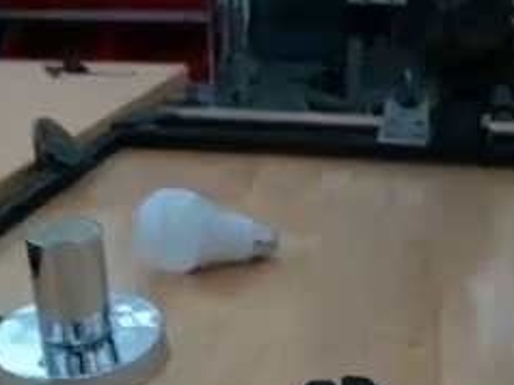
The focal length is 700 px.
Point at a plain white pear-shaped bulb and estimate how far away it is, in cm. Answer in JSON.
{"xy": [195, 236], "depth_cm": 47.4}
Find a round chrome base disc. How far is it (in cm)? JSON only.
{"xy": [50, 377], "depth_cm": 36.6}
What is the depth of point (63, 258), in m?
0.371
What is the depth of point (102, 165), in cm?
72.6
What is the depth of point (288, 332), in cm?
43.4
